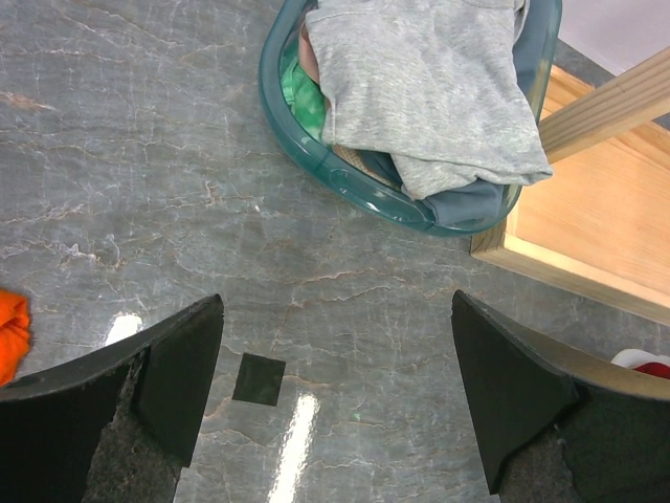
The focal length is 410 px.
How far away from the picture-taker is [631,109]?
320mm

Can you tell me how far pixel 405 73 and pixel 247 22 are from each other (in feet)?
0.597

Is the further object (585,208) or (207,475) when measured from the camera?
(585,208)

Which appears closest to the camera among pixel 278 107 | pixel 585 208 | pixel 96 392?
pixel 96 392

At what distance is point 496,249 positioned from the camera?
0.401 m

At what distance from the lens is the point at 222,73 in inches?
14.78

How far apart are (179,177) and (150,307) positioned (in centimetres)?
11.0

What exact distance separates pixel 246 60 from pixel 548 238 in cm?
38.1

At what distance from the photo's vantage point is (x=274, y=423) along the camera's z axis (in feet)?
1.103

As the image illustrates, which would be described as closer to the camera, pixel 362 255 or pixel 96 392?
pixel 96 392

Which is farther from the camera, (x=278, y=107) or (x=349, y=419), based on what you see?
(x=349, y=419)

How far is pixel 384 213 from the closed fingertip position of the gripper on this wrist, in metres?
0.187

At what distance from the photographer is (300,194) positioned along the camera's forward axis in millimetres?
381

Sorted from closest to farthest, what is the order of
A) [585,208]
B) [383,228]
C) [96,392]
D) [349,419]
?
[96,392]
[349,419]
[383,228]
[585,208]

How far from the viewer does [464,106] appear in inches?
13.40

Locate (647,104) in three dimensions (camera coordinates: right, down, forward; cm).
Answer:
(23.4, -11.3, 30.9)

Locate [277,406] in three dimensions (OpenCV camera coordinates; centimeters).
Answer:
(-5.2, 12.7, 34.0)

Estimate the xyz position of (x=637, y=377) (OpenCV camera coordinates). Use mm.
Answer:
(55, 23, 75)

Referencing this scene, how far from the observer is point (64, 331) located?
296 millimetres

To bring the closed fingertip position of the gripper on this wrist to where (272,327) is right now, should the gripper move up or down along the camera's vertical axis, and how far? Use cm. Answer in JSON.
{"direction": "down", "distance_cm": 4.5}

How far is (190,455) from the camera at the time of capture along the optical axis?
119mm

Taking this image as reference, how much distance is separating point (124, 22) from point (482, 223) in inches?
13.84

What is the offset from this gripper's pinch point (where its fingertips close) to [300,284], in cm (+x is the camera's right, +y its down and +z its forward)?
(-3.4, 0.9, 21.6)

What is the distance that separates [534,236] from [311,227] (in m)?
0.265

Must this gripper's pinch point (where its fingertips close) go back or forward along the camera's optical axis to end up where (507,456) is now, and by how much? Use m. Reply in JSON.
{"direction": "back", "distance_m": 0.051}

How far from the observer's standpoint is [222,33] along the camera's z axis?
1.255ft

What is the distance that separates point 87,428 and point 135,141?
1.044 feet
